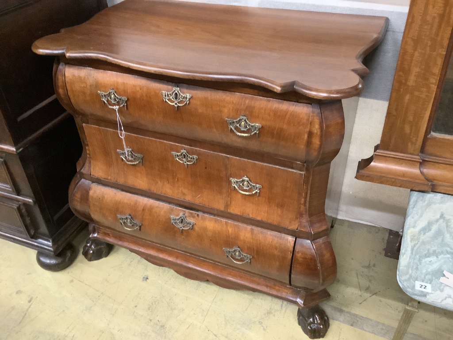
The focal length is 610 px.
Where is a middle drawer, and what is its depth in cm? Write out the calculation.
Location: (199, 176)
Edge pixels: (89, 146), (301, 202)
Apparent size = sqrt((301 - 89)^2 + (202 - 146)^2) = 219 px
Physical size: about 59.0 cm
Distance from the camera = focal length * physical size / apparent size = 610 * 59.0 / 219 = 164.3 cm
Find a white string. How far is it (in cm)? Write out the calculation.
Location: (120, 129)
Edge pixels: (115, 106), (126, 156)
Apparent size = sqrt((126 - 115)^2 + (156 - 106)^2) = 51 px
Physical size: about 13.9 cm
Distance from the camera = focal length * physical size / apparent size = 610 * 13.9 / 51 = 166.3 cm
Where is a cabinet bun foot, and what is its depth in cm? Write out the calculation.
Location: (57, 259)
Edge pixels: (38, 264), (76, 253)
Apparent size = sqrt((76 - 38)^2 + (264 - 253)^2) = 40 px
Physical size: about 13.1 cm
Distance from the camera = focal length * physical size / apparent size = 610 * 13.1 / 40 = 199.8 cm
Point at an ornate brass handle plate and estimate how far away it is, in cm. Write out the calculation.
Location: (243, 126)
Edge pixels: (225, 119), (259, 130)
Apparent size = sqrt((259 - 225)^2 + (130 - 119)^2) = 36 px
Physical size: about 8.6 cm
Distance from the camera = focal length * physical size / apparent size = 610 * 8.6 / 36 = 145.7 cm
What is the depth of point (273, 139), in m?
1.460
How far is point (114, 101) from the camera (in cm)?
157.5
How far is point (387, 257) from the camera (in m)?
2.039
